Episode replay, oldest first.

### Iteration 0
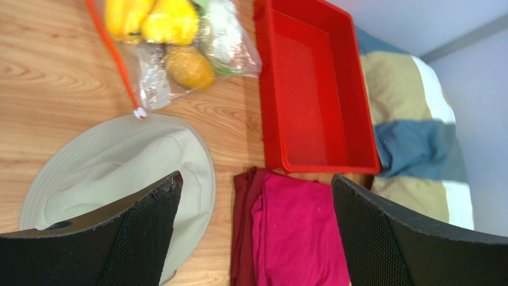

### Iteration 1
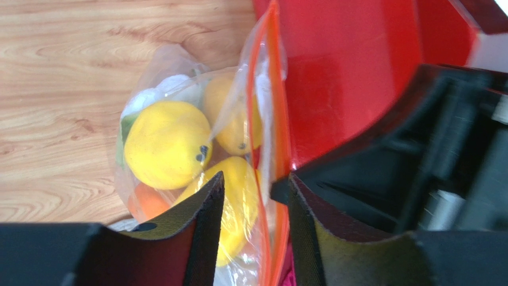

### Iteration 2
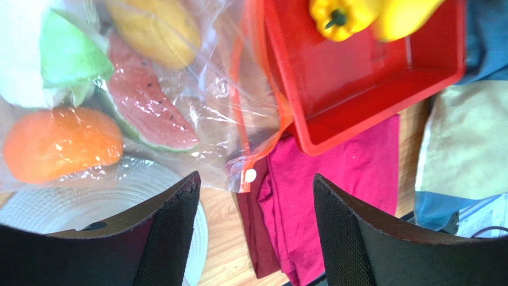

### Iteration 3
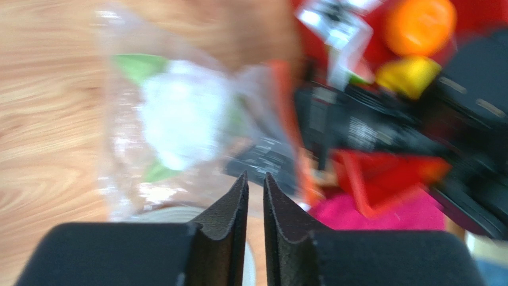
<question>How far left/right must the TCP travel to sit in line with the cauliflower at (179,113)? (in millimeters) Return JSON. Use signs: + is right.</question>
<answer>{"right_mm": -95}</answer>
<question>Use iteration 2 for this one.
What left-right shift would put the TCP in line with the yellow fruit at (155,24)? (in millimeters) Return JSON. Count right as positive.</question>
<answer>{"right_mm": -88}</answer>
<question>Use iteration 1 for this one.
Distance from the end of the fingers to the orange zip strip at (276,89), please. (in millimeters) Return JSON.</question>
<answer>{"result_mm": 64}</answer>
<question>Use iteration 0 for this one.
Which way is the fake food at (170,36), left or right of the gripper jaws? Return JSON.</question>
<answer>{"result": "left"}</answer>
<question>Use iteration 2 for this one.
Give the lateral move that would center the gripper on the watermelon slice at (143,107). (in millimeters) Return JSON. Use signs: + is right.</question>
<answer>{"right_mm": -110}</answer>
